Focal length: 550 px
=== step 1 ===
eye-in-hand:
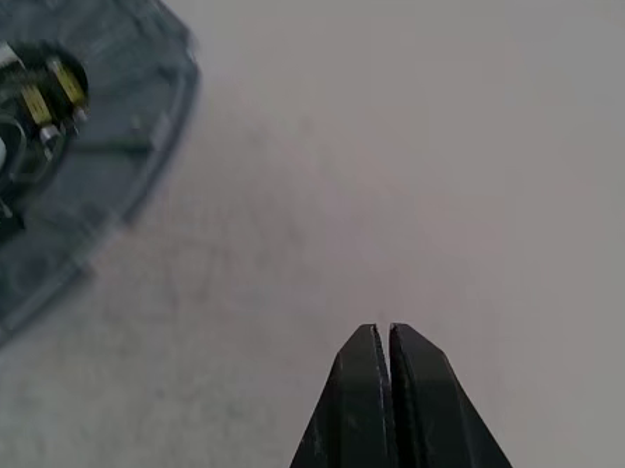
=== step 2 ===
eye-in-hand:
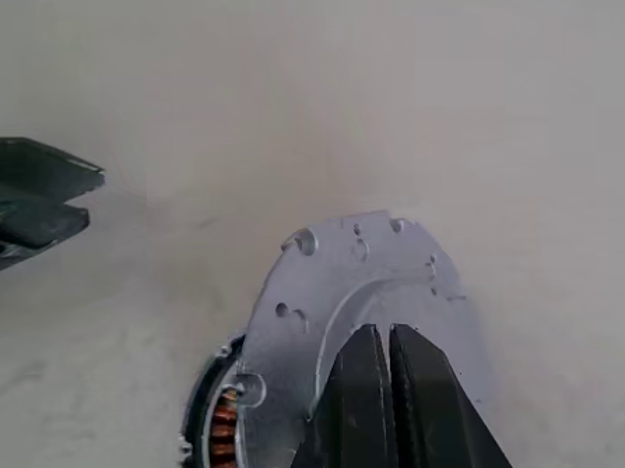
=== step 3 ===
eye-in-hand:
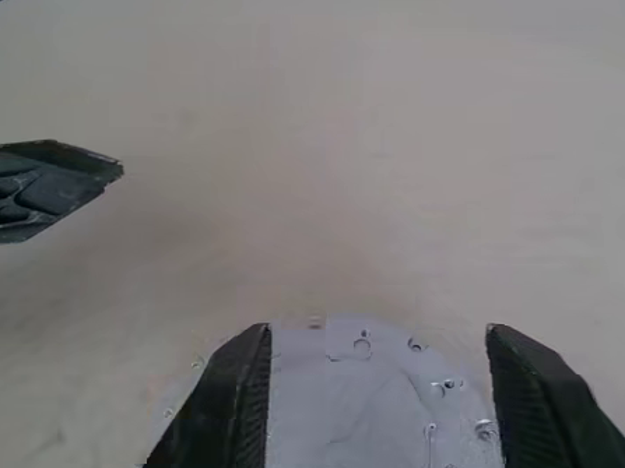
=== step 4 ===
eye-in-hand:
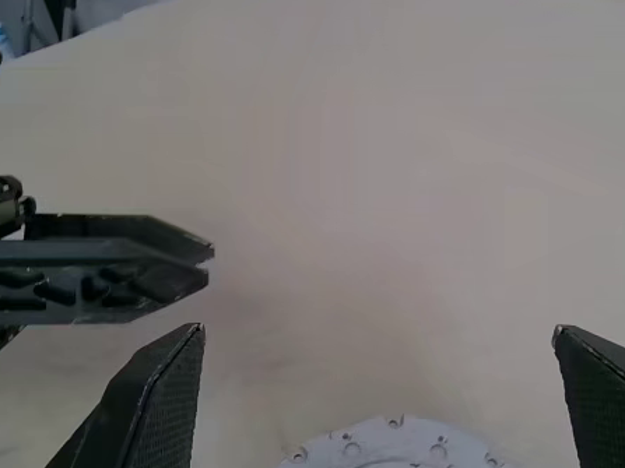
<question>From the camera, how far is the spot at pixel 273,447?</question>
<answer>Roughly 199mm.</answer>
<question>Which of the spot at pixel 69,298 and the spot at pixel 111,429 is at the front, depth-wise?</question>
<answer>It's the spot at pixel 111,429.</answer>
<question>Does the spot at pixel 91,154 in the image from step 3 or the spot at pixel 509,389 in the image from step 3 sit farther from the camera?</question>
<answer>The spot at pixel 91,154 in the image from step 3 is deeper.</answer>
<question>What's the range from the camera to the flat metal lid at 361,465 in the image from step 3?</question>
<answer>167mm, roughly.</answer>
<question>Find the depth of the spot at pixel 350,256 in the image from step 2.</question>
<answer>Around 121mm.</answer>
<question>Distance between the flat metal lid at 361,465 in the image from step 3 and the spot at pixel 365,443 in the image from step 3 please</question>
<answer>Looks like 7mm.</answer>
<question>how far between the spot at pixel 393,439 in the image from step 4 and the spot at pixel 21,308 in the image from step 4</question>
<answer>Roughly 138mm.</answer>
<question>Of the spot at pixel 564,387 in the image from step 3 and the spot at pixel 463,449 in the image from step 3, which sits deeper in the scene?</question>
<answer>Farther: the spot at pixel 463,449 in the image from step 3</answer>
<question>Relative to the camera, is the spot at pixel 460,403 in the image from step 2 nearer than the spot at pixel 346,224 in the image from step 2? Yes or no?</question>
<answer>Yes</answer>
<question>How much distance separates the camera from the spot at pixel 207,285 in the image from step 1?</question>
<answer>Depth: 141mm.</answer>
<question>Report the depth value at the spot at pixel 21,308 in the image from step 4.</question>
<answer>It's roughly 188mm from the lens.</answer>
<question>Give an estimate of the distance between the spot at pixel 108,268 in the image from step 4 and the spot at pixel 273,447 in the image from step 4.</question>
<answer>Close to 87mm.</answer>
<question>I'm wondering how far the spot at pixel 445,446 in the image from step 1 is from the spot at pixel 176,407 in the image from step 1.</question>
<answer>Around 83mm, point to point.</answer>
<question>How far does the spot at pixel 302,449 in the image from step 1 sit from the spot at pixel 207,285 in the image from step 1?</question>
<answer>Roughly 77mm in a straight line.</answer>
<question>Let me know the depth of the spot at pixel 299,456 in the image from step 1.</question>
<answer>I'd say 69mm.</answer>
